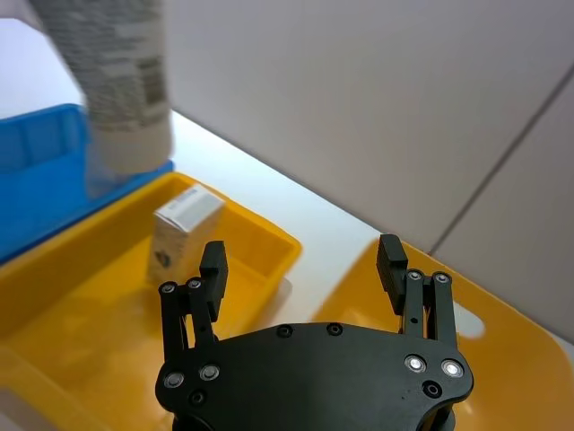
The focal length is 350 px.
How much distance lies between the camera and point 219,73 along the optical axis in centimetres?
59.6

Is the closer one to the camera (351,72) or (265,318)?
(265,318)

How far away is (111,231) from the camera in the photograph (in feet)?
1.125

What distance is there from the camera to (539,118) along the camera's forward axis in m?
0.383

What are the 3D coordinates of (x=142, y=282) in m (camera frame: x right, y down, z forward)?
(-0.152, 0.070, 0.363)

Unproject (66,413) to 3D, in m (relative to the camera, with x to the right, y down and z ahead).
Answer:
(-0.135, 0.121, 0.212)

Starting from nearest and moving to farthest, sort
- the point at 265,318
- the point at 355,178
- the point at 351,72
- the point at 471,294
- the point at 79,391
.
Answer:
the point at 79,391 < the point at 471,294 < the point at 265,318 < the point at 351,72 < the point at 355,178

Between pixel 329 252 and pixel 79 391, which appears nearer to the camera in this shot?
pixel 79 391

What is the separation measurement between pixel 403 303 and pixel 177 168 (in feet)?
1.499

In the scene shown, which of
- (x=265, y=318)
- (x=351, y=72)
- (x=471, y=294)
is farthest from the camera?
(x=351, y=72)

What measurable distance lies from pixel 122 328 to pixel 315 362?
0.917 feet

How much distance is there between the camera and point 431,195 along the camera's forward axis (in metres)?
0.489

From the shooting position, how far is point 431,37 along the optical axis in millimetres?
404

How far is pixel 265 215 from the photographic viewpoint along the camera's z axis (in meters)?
0.512

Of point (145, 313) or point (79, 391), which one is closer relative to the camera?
point (79, 391)

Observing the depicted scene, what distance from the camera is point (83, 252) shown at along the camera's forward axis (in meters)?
0.322

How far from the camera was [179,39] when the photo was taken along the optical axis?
0.608m

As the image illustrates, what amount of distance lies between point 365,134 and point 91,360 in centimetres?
42.0

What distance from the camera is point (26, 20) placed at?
719 millimetres

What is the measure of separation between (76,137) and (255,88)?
0.888 feet

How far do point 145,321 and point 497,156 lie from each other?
434mm

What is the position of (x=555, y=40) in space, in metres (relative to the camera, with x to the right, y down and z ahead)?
(0.266, -0.173, 0.348)

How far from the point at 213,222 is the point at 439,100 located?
1.014ft
